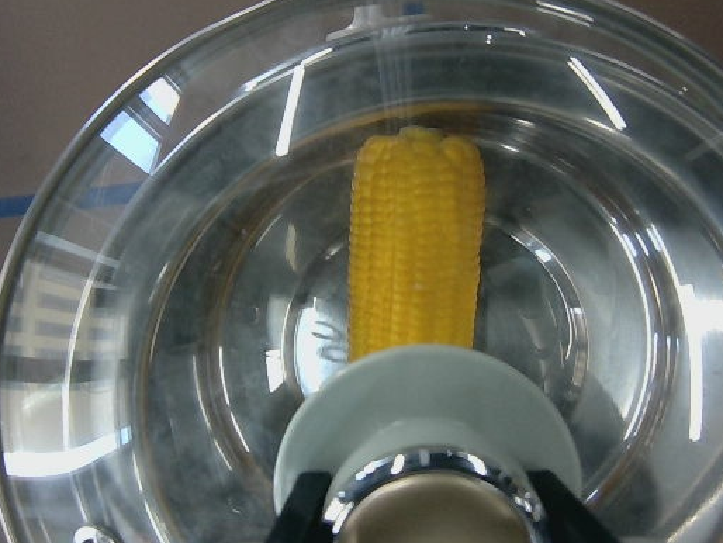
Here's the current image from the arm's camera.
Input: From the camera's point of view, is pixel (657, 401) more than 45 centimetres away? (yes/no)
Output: no
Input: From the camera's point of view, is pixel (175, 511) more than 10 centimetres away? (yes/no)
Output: yes
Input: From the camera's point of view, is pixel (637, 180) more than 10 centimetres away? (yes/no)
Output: yes
